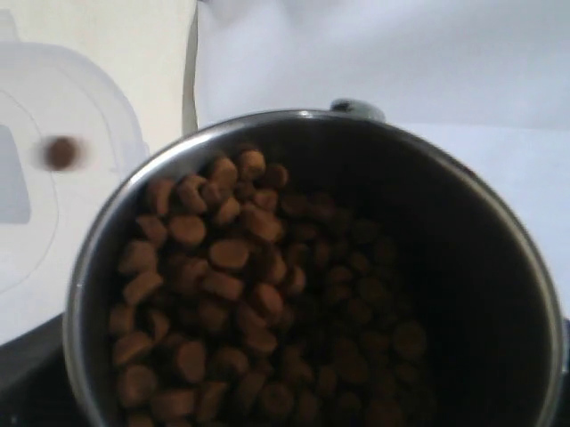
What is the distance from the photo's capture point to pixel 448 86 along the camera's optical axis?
1.161 ft

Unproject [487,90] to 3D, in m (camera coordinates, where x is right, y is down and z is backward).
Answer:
(0.157, -0.081, -0.342)

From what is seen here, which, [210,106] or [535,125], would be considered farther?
[210,106]

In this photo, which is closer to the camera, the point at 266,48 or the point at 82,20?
the point at 82,20

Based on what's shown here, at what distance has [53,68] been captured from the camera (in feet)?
1.021

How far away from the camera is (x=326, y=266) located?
10.6 cm

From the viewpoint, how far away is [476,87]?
1.132 feet

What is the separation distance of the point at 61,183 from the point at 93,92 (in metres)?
0.079

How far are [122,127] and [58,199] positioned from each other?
0.089 meters

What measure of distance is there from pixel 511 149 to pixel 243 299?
0.996 ft

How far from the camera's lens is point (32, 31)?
295mm

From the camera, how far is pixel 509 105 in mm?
335

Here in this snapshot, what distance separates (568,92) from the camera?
31.9cm

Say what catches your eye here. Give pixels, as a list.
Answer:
- mug (471, 267)

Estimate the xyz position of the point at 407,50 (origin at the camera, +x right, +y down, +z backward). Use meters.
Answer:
(0.103, -0.121, -0.369)

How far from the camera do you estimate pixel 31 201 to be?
0.295 metres

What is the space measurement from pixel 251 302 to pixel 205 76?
1.291 ft

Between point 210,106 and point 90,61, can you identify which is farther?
point 210,106
